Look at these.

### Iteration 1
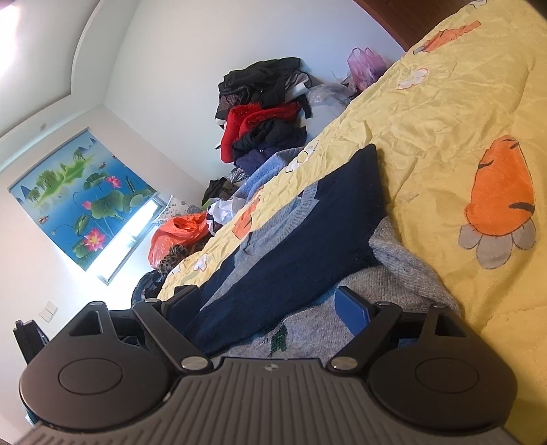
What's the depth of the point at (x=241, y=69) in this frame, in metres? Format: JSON {"value_m": 2.04}
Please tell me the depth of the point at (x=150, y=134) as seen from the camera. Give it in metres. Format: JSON {"value_m": 2.83}
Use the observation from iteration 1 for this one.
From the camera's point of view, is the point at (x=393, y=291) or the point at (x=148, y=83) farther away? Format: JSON {"value": "point at (x=148, y=83)"}
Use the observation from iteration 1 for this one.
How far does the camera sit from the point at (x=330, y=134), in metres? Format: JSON {"value_m": 0.51}

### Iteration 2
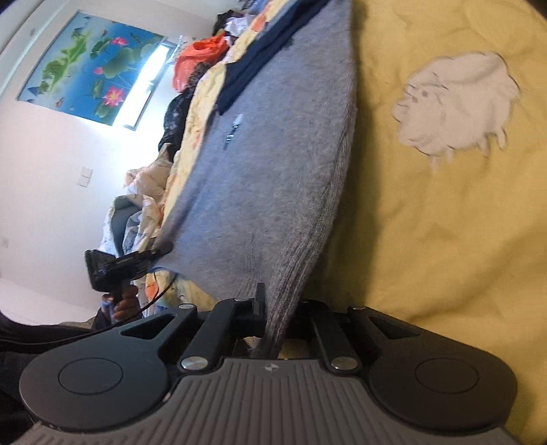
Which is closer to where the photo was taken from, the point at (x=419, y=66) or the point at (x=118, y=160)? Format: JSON {"value": "point at (x=419, y=66)"}

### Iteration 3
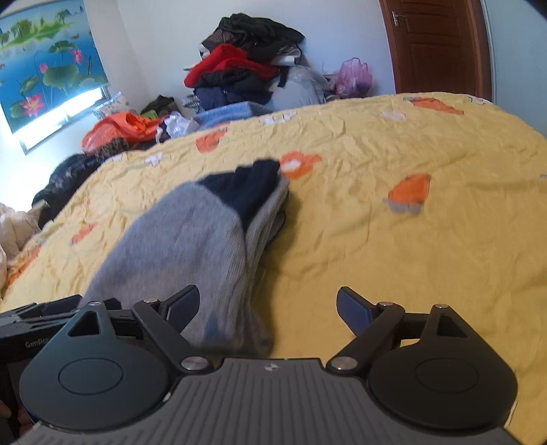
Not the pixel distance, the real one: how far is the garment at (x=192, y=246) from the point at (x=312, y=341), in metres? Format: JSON {"value_m": 0.14}
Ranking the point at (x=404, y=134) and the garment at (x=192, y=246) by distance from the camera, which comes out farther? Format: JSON {"value": "point at (x=404, y=134)"}
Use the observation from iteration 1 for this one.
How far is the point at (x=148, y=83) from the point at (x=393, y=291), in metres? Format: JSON {"value_m": 3.19}
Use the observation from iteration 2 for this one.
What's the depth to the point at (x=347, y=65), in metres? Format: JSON {"value_m": 0.18}
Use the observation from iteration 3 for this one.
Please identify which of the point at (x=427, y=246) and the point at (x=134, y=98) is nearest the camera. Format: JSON {"value": "point at (x=427, y=246)"}
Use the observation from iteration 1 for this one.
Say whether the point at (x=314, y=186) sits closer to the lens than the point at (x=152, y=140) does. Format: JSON {"value": true}
